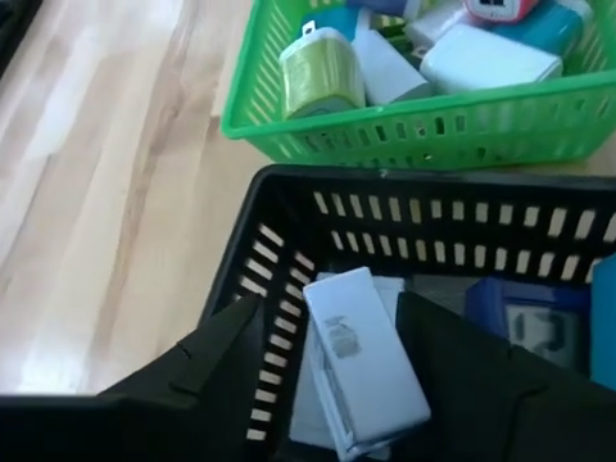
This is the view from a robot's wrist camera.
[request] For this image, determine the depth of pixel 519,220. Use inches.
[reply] 5 in, roughly.
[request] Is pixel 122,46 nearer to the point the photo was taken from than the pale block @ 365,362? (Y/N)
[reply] N
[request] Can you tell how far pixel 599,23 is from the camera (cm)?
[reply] 17 cm from the camera.
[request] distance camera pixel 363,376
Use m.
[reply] Somewhere near 0.10 m.
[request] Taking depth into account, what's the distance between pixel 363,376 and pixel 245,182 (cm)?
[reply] About 15 cm, straight-line.
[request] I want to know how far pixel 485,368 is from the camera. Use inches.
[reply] About 3 in from the camera.
